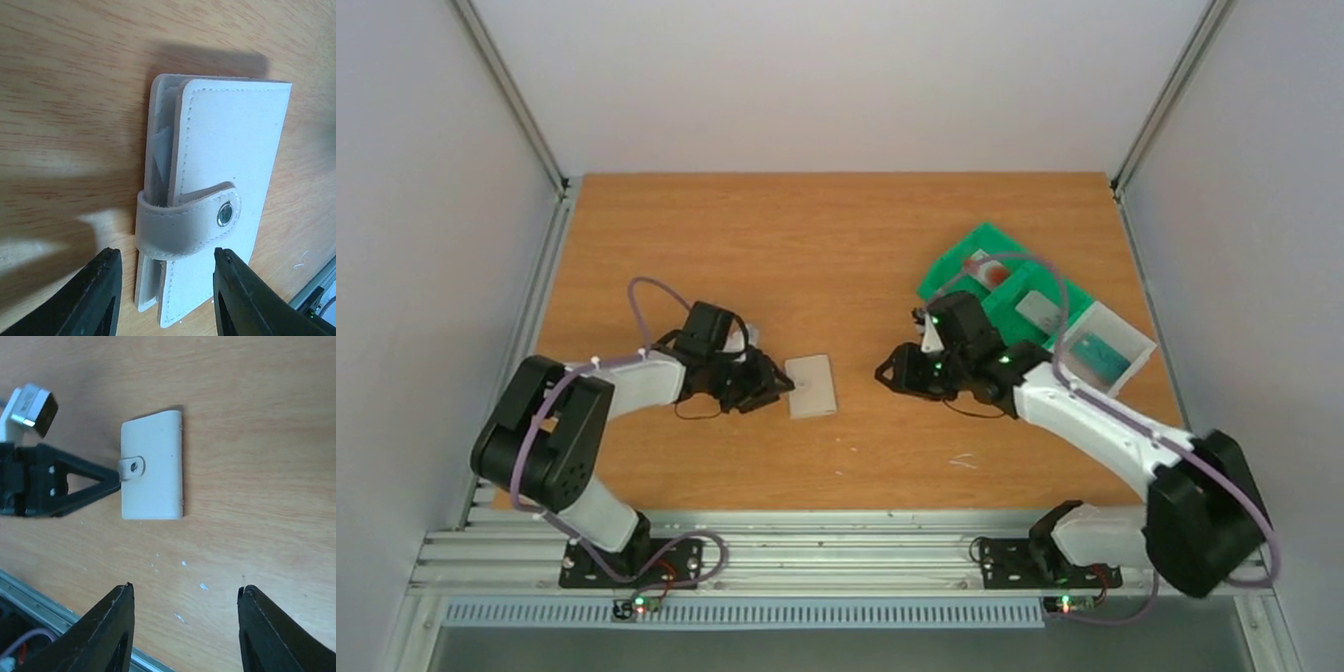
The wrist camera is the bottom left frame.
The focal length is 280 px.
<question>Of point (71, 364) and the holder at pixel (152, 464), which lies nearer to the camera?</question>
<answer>Looking at point (71, 364) and the holder at pixel (152, 464), the camera sits closer to the holder at pixel (152, 464).</answer>
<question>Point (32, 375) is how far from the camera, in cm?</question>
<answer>In this image, the depth of point (32, 375) is roughly 44.5 centimeters.</answer>
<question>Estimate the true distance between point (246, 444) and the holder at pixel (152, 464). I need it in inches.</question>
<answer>The actual distance between point (246, 444) and the holder at pixel (152, 464) is close to 3.6 inches.</answer>
